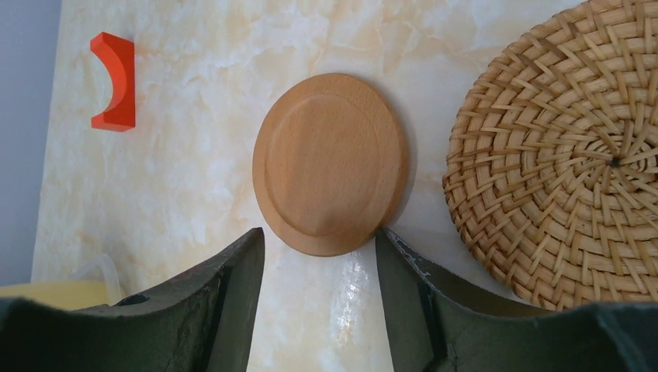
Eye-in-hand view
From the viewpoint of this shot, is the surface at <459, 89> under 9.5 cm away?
no

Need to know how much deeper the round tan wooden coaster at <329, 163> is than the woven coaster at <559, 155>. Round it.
Approximately 5 cm.

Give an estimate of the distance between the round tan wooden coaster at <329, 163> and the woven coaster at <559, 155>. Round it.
Roughly 9 cm.

